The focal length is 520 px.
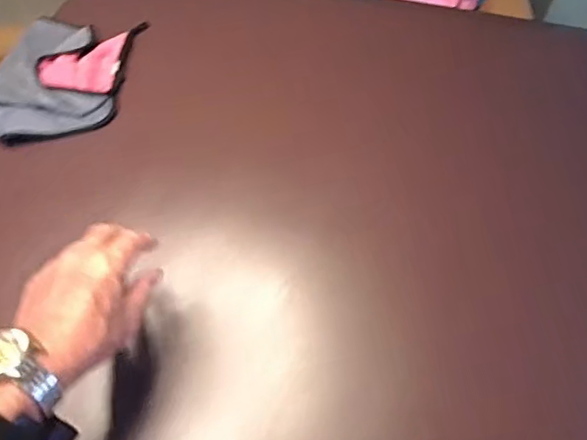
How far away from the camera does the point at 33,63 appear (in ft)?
2.432

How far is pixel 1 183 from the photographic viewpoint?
0.660 metres

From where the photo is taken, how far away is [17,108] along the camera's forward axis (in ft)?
2.304

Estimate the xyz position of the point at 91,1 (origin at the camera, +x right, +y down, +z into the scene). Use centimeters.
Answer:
(-34.9, -38.1, 87.4)

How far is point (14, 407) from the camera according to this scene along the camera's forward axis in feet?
1.234

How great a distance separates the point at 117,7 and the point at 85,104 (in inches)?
11.33

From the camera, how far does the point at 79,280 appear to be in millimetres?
435

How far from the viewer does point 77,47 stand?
76.2cm

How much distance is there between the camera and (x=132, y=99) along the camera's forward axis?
2.437 ft

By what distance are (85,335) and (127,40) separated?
505 millimetres

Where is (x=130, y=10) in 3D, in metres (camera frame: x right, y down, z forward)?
(-0.294, -0.382, 0.913)

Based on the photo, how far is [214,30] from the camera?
97.2 centimetres

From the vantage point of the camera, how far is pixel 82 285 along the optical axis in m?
0.431

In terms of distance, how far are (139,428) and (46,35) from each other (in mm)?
566

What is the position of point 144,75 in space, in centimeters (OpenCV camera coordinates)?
(-22.4, -22.1, 77.4)
